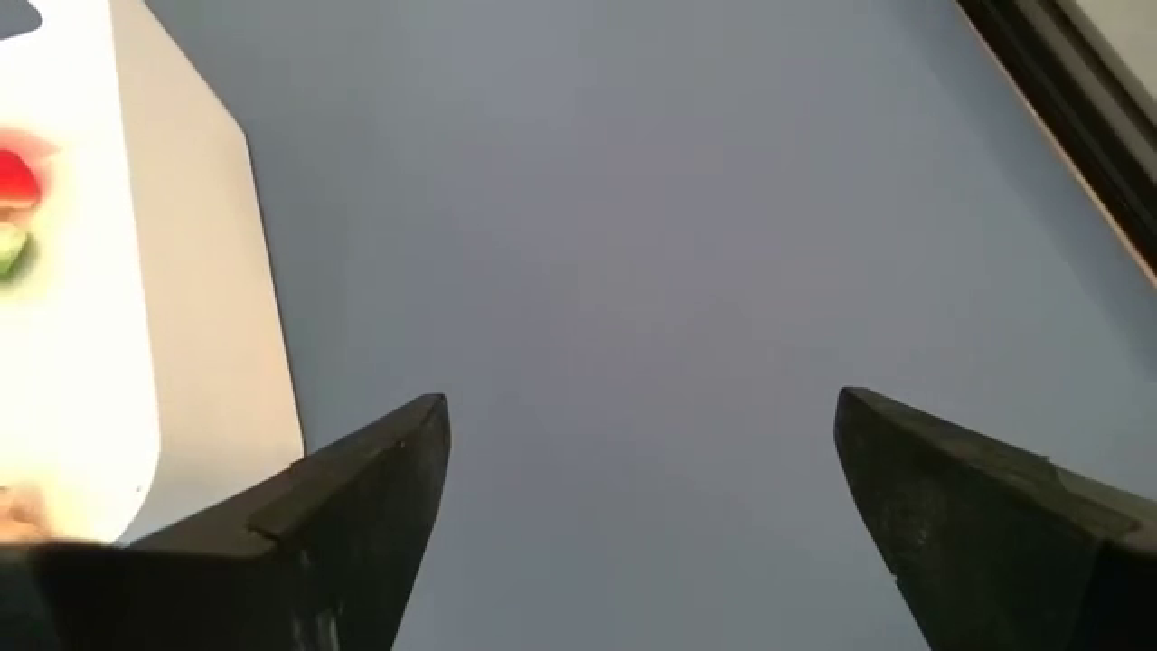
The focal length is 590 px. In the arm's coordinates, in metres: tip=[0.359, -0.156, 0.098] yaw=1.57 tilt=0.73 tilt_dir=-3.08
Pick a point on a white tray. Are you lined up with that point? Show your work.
White tray: pixel (181, 288)
Going straight down, the gripper lands at: (627, 482)
Gap right in the picture ~ -0.118 m
Gap up in the picture ~ 0.044 m
Picture right, in the arm's axes = (cos(yaw), sin(yaw)) = (cos(1.57), sin(1.57)) = (0.001, 1.000)
Picture up, in the arm's axes = (-sin(yaw), cos(yaw)) = (-1.000, 0.001)
Move = gap right * picture right + gap up * picture up = -0.118 * (0.001, 1.000) + 0.044 * (-1.000, 0.001) = (-0.044, -0.118) m
Goal = tip + move = (0.359, -0.156) + (-0.044, -0.118) = (0.315, -0.274) m
Distance to move = sqrt((-0.044)**2 + (-0.118)**2) = 0.126 m
Lined up (within 0.02 m)? 0.126 >= 0.02, so no
